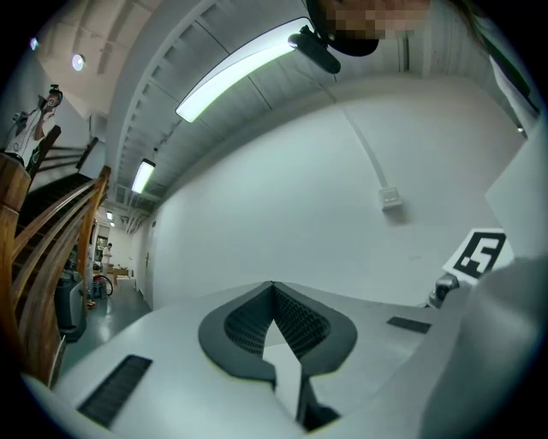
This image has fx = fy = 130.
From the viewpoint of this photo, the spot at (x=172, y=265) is 1.32 m away.
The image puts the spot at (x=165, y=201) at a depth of 2.13 m.
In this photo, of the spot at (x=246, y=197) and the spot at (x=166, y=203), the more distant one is the spot at (x=166, y=203).
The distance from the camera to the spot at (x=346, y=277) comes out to 0.48 m.
